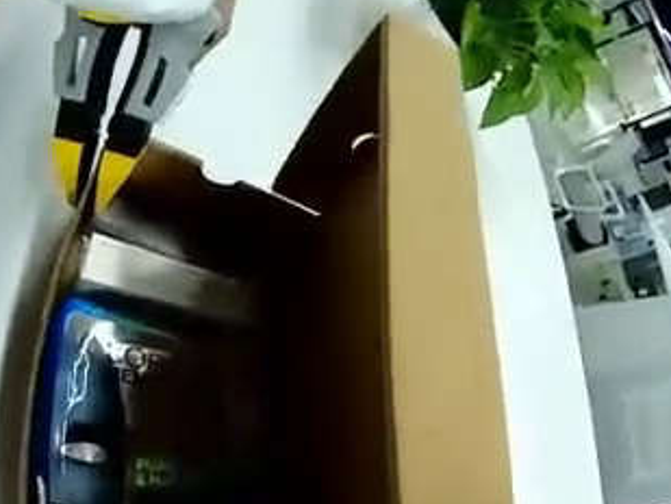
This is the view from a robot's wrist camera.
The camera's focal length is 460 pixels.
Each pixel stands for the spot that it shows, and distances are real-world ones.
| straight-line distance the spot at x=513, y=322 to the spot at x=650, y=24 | 226.6 in |
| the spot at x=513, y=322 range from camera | 25.7 in |
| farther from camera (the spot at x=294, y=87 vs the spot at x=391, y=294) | the spot at x=294, y=87 |
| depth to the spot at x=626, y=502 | 26.0 in |
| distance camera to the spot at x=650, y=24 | 164.4 in |
